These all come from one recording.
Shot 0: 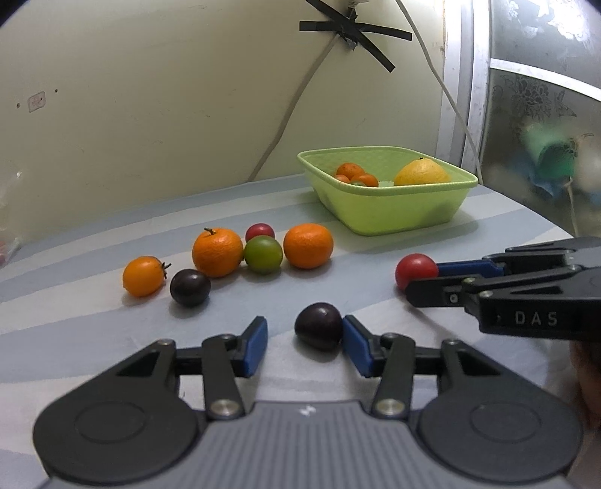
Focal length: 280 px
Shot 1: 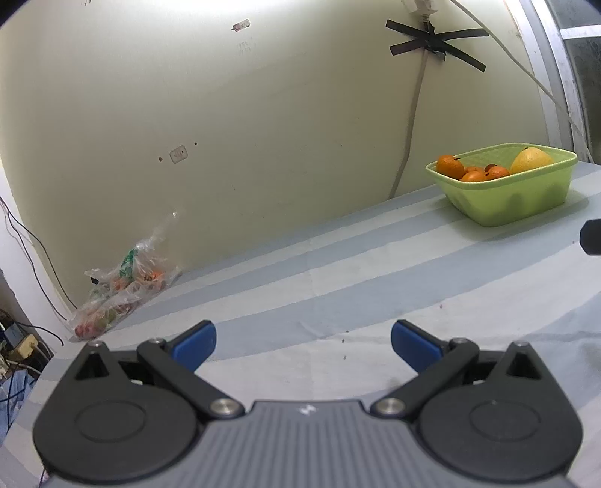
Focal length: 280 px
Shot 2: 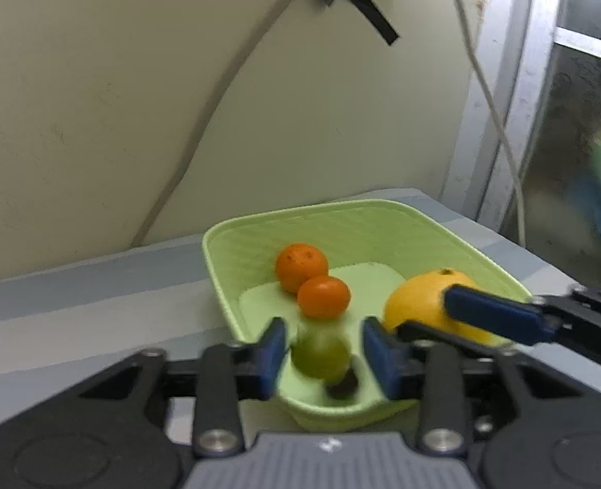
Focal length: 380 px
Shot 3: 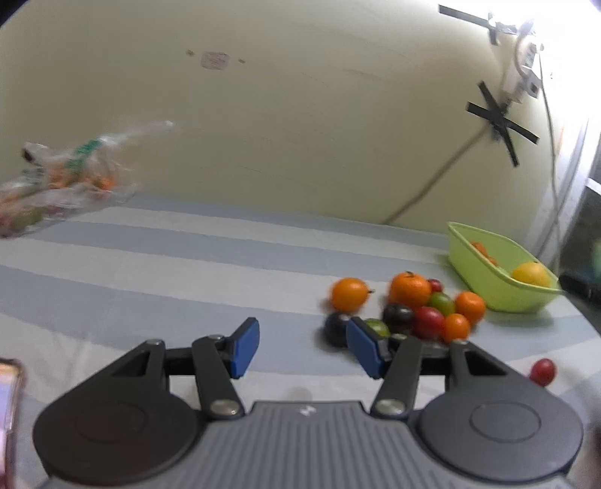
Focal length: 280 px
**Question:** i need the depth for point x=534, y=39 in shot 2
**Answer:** approximately 15.2 inches

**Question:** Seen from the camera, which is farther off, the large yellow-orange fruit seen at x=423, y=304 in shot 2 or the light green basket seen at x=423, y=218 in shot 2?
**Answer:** the light green basket

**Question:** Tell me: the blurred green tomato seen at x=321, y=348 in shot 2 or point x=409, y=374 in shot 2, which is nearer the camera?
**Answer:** point x=409, y=374 in shot 2

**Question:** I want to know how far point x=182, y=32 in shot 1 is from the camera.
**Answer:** approximately 13.7 inches

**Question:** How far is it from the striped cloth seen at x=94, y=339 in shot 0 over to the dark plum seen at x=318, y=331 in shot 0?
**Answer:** approximately 6.5 inches

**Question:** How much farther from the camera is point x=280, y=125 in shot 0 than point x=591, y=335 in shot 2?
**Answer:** 11.5 inches

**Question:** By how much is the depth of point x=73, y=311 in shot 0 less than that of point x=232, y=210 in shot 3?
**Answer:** 9.0 inches

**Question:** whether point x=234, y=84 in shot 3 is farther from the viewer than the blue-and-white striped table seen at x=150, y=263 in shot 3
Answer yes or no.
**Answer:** yes

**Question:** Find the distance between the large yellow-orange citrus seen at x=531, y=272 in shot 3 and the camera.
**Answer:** approximately 11.5 inches

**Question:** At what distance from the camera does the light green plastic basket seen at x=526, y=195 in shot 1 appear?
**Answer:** approximately 8.5 inches

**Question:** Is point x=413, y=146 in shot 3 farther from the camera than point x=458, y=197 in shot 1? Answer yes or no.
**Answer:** yes

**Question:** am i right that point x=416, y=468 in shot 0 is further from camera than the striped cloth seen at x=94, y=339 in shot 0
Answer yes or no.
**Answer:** no

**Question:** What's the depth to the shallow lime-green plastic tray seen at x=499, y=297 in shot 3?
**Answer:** approximately 11.0 inches

